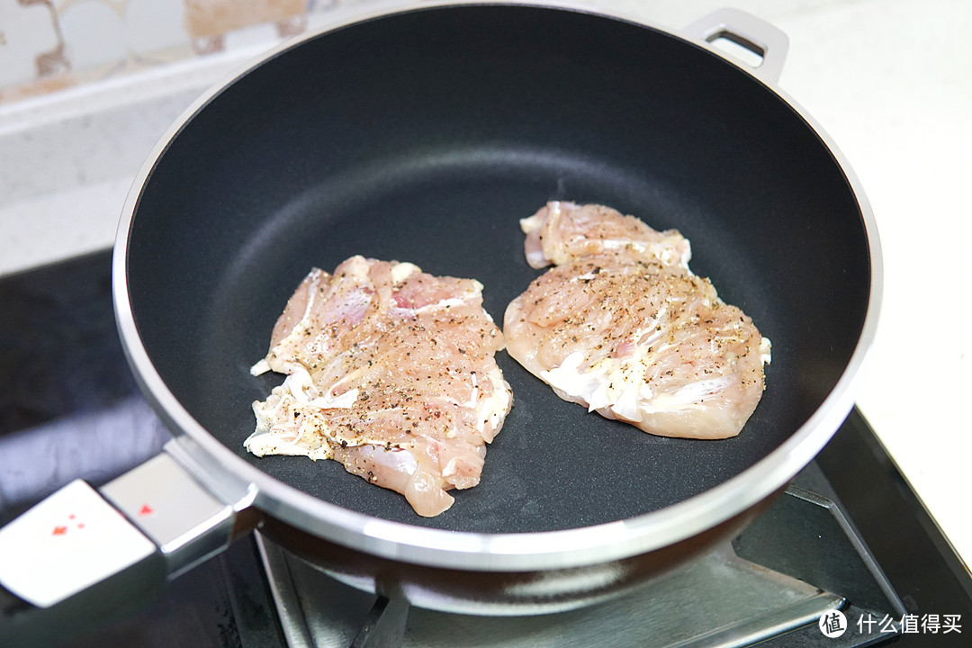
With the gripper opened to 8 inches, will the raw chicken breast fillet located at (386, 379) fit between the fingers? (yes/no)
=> Yes.
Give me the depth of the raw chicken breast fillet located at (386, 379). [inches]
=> 19.3
